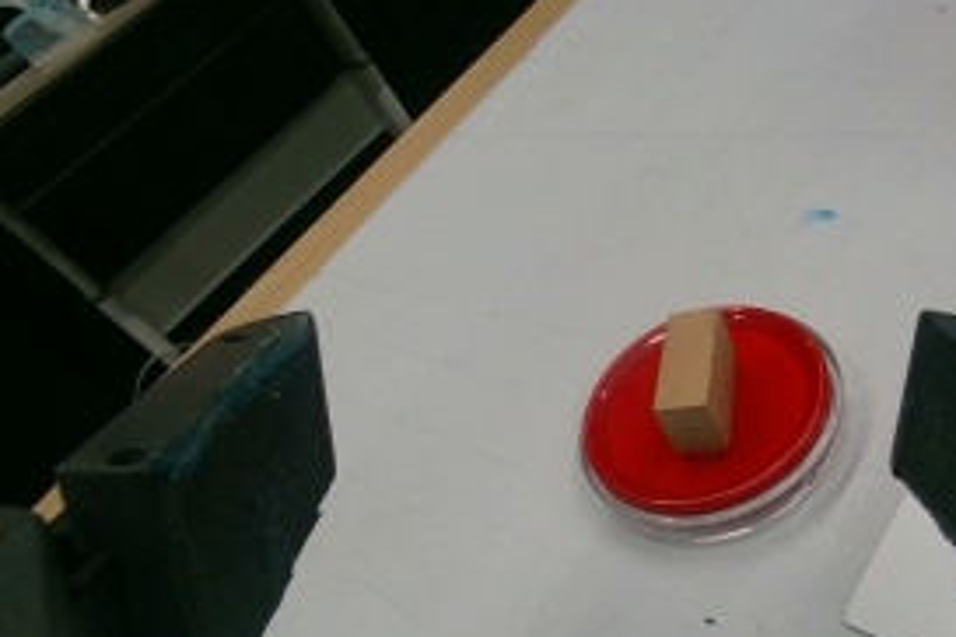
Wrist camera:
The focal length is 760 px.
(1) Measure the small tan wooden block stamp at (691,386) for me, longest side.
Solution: About 1.5 inches.
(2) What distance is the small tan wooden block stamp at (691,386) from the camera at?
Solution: About 7.9 inches.
